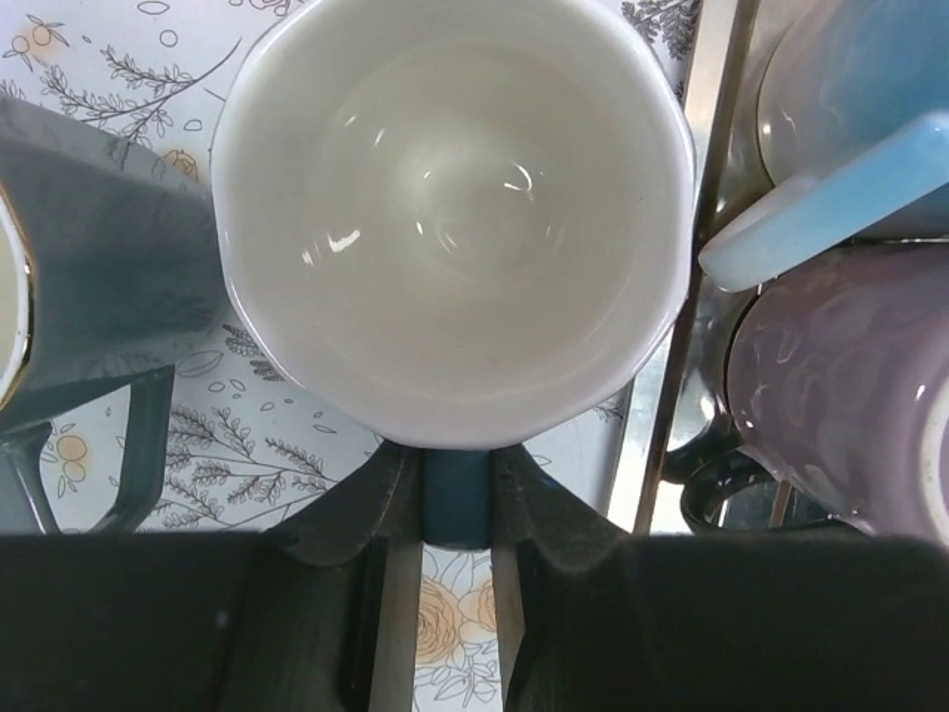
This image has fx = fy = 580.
- left/right distance from the fingertips to the handle at (808, 214)
- Right: 8.6 cm
- Forward distance along the tool axis, fingertips to the handle at (808, 214)?
- About 3.6 cm
- Is the target, the blue mug at (110, 266), left or right of where the fingers are?
- Left
- How far must you still advance to be level with the blue mug at (110, 266)?
- About 1.9 cm
